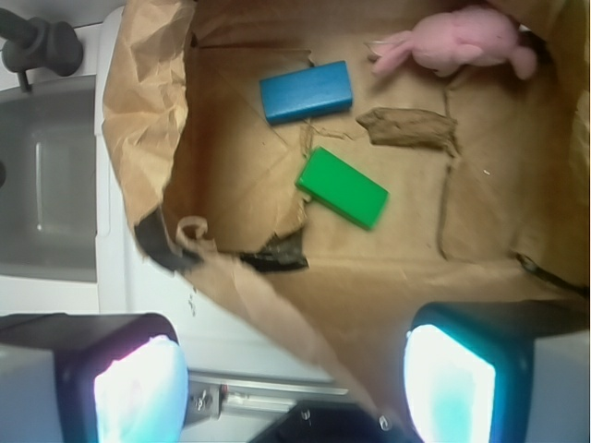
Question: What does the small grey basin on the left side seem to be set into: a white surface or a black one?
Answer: A white surface

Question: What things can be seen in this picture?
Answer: A pink toy, a blue block, a green block, torn brown paper, a grey sink with a tap, and parts of a gripper.

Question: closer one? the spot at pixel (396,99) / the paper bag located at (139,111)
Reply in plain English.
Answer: The nearer one is the paper bag located at (139,111).

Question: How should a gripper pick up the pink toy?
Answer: Gently, around its body

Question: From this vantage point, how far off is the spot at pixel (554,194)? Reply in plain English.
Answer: The spot at pixel (554,194) sits about 188 mm away.

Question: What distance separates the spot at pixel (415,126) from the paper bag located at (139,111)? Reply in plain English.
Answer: ~168 mm

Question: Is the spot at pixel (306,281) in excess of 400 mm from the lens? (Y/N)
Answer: N

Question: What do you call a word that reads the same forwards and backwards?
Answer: A palindrome

